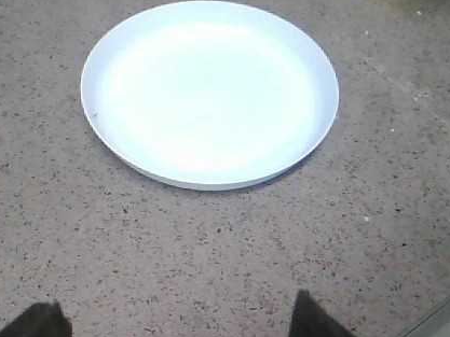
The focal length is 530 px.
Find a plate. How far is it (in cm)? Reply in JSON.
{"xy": [210, 95], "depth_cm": 39.4}
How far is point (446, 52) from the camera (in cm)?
43.0
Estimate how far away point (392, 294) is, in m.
0.314
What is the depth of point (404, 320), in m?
0.305
